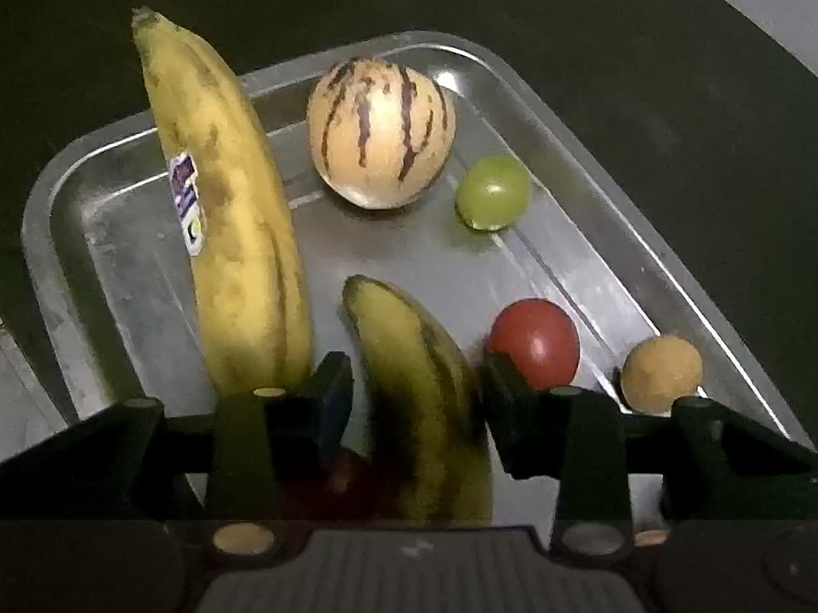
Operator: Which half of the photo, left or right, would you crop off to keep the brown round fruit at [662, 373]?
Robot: Left.
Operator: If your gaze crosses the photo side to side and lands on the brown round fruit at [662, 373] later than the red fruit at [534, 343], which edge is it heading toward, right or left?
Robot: Right.
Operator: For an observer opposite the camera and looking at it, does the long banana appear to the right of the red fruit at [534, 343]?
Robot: Yes.
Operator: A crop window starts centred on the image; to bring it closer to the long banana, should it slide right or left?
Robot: Left.
